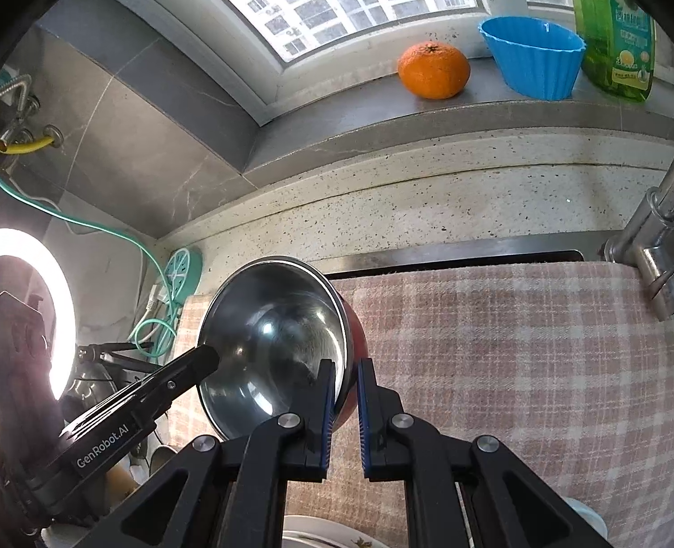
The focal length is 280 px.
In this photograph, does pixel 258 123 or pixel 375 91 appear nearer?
pixel 375 91

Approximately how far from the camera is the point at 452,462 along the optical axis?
0.197 ft

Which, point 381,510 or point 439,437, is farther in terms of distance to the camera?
point 381,510

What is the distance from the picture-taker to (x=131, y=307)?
1.586ft

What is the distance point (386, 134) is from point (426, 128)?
4.5 cm

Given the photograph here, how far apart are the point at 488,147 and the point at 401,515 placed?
0.37 metres

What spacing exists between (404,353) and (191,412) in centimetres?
30.5

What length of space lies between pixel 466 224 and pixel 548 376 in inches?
6.81

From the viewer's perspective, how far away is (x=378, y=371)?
22.1 centimetres

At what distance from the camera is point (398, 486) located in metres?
0.17

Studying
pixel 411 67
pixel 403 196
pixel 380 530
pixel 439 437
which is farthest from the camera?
pixel 403 196

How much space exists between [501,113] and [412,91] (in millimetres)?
95

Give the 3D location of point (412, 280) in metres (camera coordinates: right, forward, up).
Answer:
(0.067, 0.241, -0.005)

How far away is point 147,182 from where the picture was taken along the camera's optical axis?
0.36 m

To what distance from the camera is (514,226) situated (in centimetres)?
24.0

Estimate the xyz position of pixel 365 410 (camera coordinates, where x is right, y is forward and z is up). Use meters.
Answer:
(0.009, 0.083, -0.045)

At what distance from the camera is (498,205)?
0.26 m

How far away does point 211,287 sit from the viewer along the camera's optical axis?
1.442ft

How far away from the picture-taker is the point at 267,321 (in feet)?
0.59

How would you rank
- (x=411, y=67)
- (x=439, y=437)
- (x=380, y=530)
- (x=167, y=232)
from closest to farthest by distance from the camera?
1. (x=439, y=437)
2. (x=380, y=530)
3. (x=411, y=67)
4. (x=167, y=232)

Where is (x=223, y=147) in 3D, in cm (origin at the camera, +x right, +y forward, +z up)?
(-15.6, 32.8, 17.6)

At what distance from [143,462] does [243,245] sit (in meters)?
0.54

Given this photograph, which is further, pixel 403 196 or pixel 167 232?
pixel 167 232
